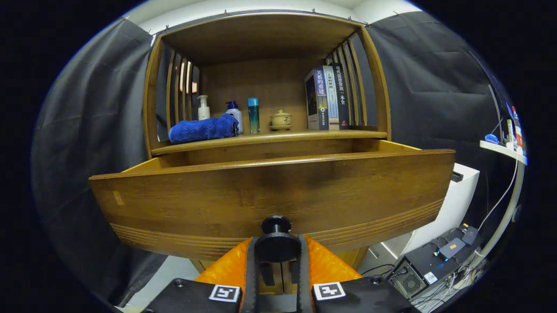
[request] How far away from the viewer does pixel <382, 118> sit?
[reply] I'd estimate 33.5 centimeters.
[request] Depth-wise, which is further back, pixel <420, 172> or the countertop seen at <274, 137>?
[reply] The countertop seen at <274, 137> is deeper.
[request] How much deeper does pixel <159, 128> sit in the image than pixel <144, 201>?
[reply] Depth difference is 81.8 centimeters.
[request] What's the z-distance of pixel <202, 93> from the camera?
[reply] Roughly 61.1 centimeters.
[request] Pixel <244, 70> is further than the drawer seen at <274, 197> by how much?
[reply] About 46.6 centimeters further away.
[request] Distance from the drawer seen at <274, 197> to pixel <382, 118>?
[reply] They're about 34.4 centimeters apart.
[request] camera to pixel <418, 215> distance pls
[reply] Approximately 15.7 centimeters.
